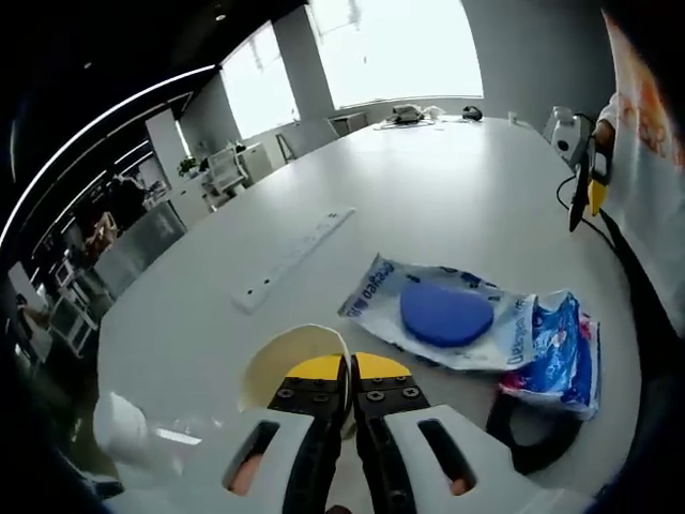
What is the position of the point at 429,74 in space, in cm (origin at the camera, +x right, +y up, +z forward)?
(80.2, 179.3, 161.3)

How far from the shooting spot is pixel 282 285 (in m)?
0.337

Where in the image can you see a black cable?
(606, 239)

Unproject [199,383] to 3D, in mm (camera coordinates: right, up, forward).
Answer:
(-200, -173, 217)

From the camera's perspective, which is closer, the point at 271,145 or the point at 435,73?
the point at 435,73

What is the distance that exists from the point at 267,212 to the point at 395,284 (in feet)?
1.461

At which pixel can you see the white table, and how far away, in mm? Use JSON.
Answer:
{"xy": [428, 182], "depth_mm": 502}

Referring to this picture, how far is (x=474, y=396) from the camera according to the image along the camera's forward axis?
0.153m

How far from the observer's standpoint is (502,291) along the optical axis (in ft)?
0.716

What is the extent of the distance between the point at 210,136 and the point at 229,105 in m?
1.226

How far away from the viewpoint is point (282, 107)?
2.751 metres

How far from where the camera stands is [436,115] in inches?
54.37

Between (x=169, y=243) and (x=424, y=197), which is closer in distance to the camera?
(x=424, y=197)

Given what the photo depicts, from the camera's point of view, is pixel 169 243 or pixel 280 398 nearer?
pixel 280 398

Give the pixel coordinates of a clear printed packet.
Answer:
(375, 287)

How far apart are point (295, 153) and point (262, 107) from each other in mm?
2615

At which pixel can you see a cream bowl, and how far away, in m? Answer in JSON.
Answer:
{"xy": [284, 359], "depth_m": 0.122}

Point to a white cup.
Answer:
(123, 428)

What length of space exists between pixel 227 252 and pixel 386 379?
487 millimetres

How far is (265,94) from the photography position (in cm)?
269.6

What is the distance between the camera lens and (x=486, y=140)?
728 millimetres

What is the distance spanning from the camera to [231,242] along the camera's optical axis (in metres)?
0.498

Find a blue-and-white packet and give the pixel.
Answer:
(562, 359)
